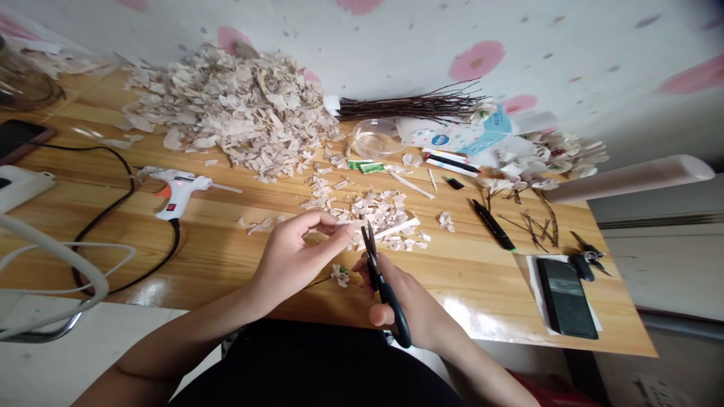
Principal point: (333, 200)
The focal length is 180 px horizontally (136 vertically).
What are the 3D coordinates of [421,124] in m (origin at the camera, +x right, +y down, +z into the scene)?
(0.184, -0.211, 0.371)

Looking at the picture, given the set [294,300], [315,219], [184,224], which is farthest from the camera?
[184,224]

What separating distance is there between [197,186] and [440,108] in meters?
0.497

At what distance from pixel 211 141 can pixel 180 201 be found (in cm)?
15.8

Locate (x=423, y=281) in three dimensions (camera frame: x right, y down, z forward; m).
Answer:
(0.158, 0.188, 0.311)

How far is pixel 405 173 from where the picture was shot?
399 millimetres

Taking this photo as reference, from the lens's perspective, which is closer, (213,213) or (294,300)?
(294,300)

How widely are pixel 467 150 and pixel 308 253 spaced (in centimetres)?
48.7

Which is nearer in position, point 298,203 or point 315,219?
point 315,219

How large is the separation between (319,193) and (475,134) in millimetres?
357

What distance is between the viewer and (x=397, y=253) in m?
0.323

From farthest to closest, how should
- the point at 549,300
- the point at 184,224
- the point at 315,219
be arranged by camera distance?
the point at 549,300 → the point at 184,224 → the point at 315,219

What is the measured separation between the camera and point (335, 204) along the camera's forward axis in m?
0.345

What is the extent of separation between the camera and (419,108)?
0.363 m

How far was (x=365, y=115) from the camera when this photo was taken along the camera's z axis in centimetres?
40.8

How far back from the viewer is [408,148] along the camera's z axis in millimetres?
431

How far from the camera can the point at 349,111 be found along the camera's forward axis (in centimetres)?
42.2

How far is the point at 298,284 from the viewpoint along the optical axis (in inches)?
5.70

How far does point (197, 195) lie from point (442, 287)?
484 mm

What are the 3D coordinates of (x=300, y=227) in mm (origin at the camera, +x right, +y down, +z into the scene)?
(-29, 33, 161)

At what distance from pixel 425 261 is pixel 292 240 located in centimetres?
28.9

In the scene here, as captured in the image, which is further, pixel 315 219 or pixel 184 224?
pixel 184 224

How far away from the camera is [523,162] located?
0.423 metres
